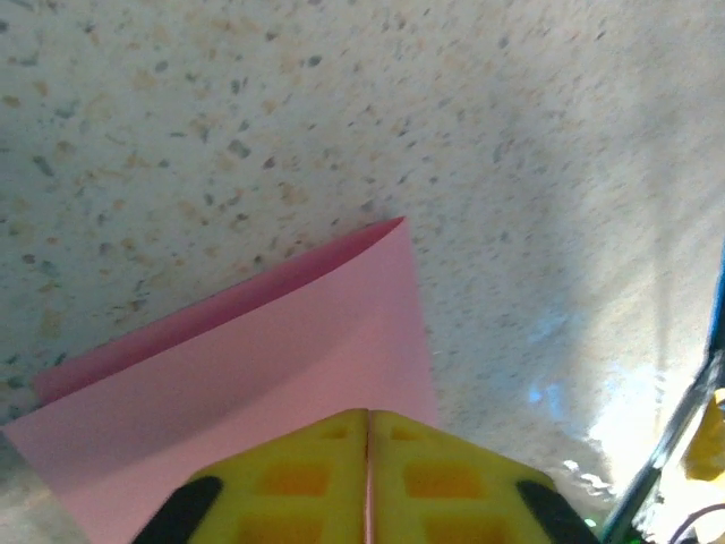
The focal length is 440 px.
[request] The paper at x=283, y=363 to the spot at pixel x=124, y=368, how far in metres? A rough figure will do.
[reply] 0.04 m.
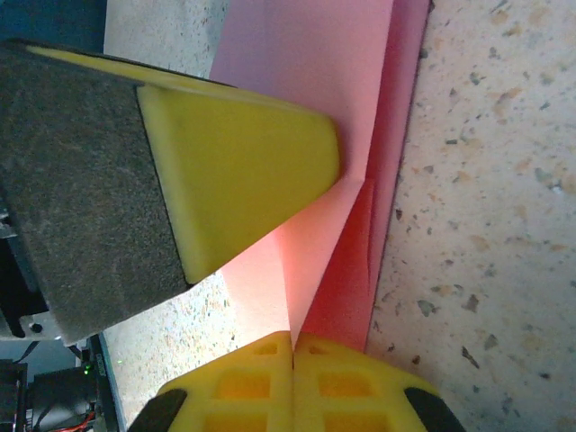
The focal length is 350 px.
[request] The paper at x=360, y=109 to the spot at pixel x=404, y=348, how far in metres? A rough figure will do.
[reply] 0.06 m.
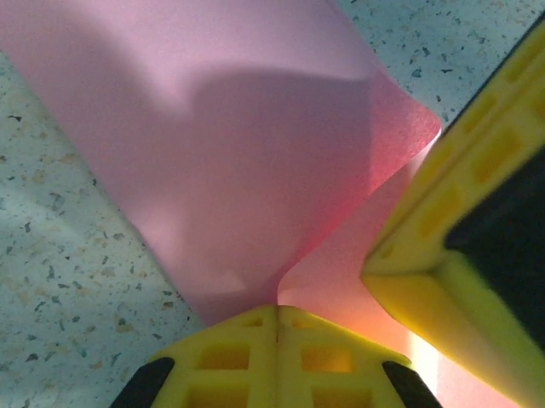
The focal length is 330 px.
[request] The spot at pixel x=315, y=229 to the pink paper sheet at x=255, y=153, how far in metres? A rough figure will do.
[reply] 0.03 m.
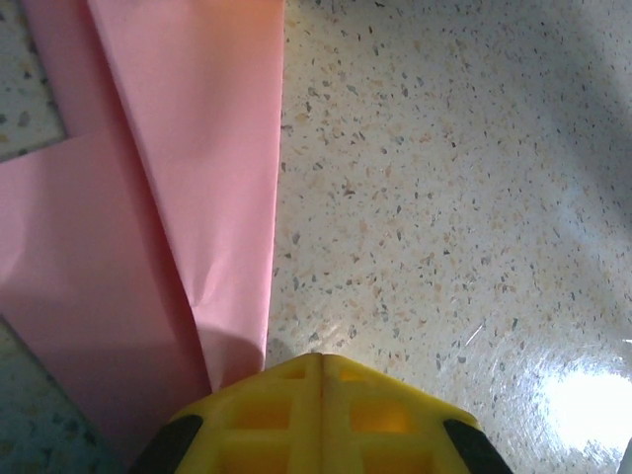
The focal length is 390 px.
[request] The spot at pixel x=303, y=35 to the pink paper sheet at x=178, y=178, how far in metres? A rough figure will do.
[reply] 0.06 m.
